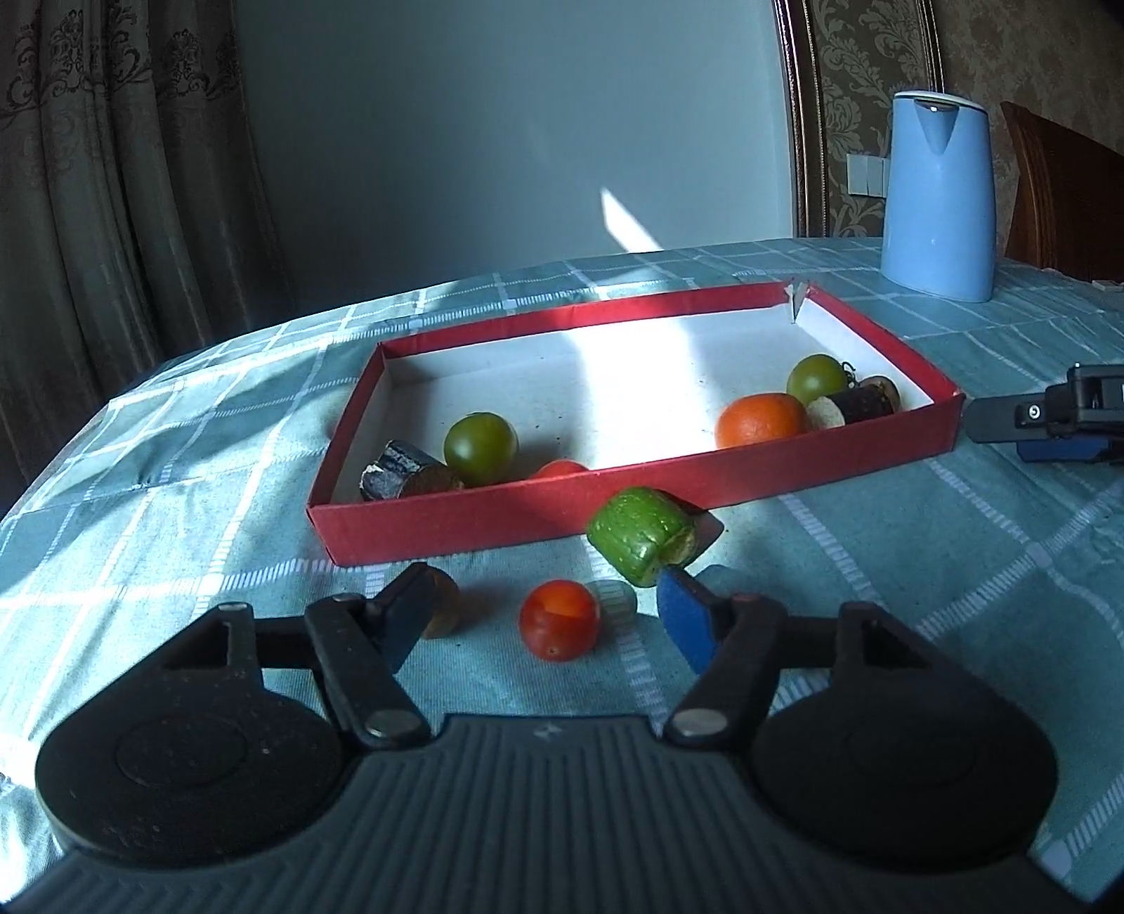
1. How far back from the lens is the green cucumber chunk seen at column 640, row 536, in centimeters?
It's roughly 17.2 cm from the lens.
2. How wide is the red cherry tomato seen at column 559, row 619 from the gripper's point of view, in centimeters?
Best guess: 2.6 cm.
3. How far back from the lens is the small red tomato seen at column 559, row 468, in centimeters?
Close to 20.8 cm.
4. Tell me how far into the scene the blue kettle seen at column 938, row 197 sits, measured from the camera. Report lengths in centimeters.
Around 38.4 cm.
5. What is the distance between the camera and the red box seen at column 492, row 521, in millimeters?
Roughly 196 mm from the viewpoint.
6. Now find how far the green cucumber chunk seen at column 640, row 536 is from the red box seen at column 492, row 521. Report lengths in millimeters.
Somewhere around 57 mm.
